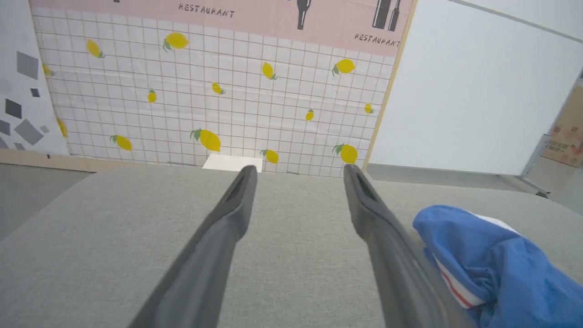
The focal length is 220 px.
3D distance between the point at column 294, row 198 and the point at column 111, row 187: 0.287 meters
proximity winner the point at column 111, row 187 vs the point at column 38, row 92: The point at column 111, row 187
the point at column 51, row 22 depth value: 0.656 meters
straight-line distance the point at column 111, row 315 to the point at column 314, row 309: 0.178 meters
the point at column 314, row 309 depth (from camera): 0.206 meters
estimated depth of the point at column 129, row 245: 0.253 meters
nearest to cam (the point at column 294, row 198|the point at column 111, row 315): The point at column 111, row 315
